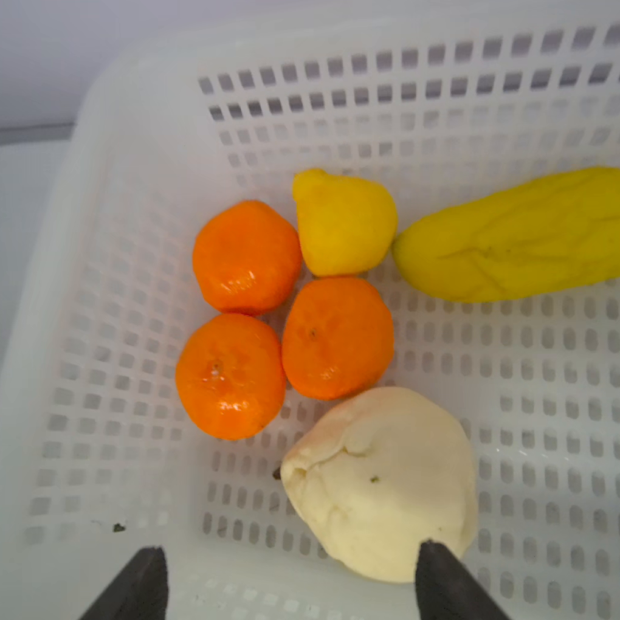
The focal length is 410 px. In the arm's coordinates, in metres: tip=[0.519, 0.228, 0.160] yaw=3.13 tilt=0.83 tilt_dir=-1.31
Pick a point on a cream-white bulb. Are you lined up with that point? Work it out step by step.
Cream-white bulb: at (380, 478)
Spot straight below the gripper: (334, 530)
Offset right in the picture ≈ 0.020 m
Offset up in the picture ≈ 0.018 m
Picture right, in the arm's axes = (cos(yaw), sin(yaw)) = (cos(3.13), sin(3.13)) = (-1.000, 0.012)
Picture up, in the arm's axes = (-sin(yaw), cos(yaw)) = (-0.012, -1.000)
Move = offset right · picture right + offset up · picture up = 0.020 · (-1.000, 0.012) + 0.018 · (-0.012, -1.000) = (-0.020, -0.018) m
New position = tip + move = (0.519, 0.228) + (-0.020, -0.018) = (0.499, 0.210) m
Distance to move = √((-0.020)² + (-0.018)²) = 0.027 m
Lined up (within 0.02 m)? 0.027 ≥ 0.02, so no
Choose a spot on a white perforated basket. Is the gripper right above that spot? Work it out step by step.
White perforated basket: at (595, 422)
Spot straight below the gripper: (334, 530)
Offset right in the picture ≈ 0.118 m
Offset up in the picture ≈ 0.041 m
Picture right, in the arm's axes = (cos(yaw), sin(yaw)) = (cos(3.13), sin(3.13)) = (-1.000, 0.012)
Picture up, in the arm's axes = (-sin(yaw), cos(yaw)) = (-0.012, -1.000)
Move = offset right · picture right + offset up · picture up = 0.118 · (-1.000, 0.012) + 0.041 · (-0.012, -1.000) = (-0.118, -0.040) m
New position = tip + move = (0.519, 0.228) + (-0.118, -0.040) = (0.401, 0.188) m
Distance to move = √((-0.118)² + (-0.040)²) = 0.125 m
Lined up (within 0.02 m)? 0.125 ≥ 0.02, so no
